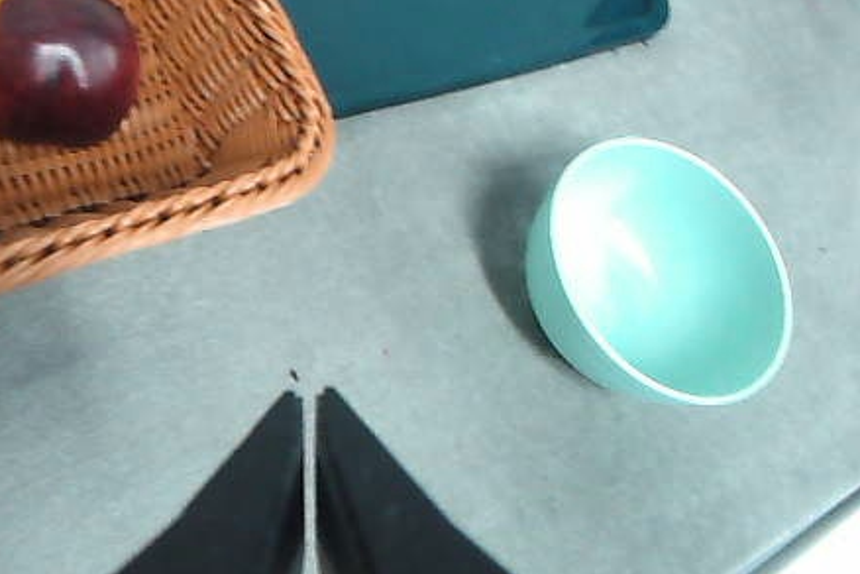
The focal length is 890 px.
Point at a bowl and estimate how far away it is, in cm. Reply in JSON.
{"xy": [656, 274], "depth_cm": 45.3}
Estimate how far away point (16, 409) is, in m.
0.323
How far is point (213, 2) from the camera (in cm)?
37.0
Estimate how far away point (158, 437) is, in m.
0.336
